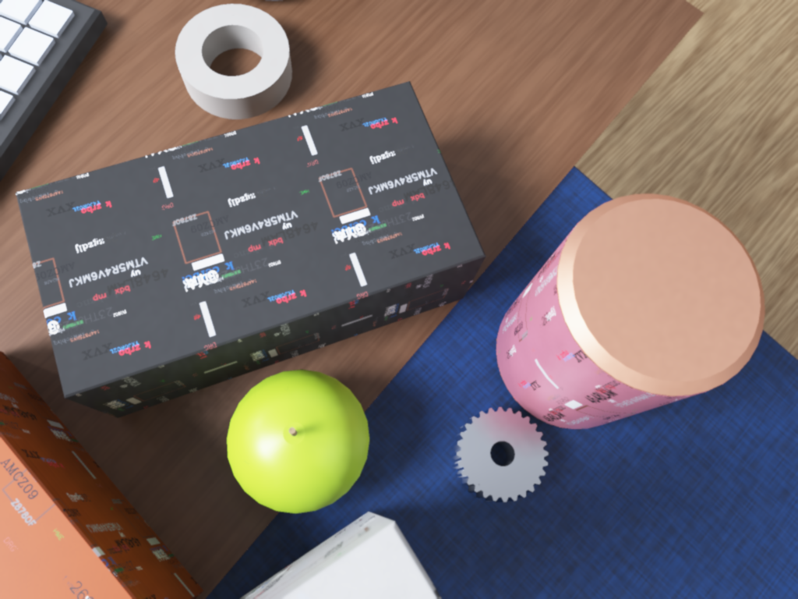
Give me the depth of the box at [246, 249]. A rough figure will do.
=> Estimated at 27 centimetres.
Less than 11 centimetres from the camera: is that where the can at [632, 314] is? True or false?
=> false
The box at [246, 249] from the can at [632, 314], distance? A rough figure will do.
=> I'd say 15 centimetres.
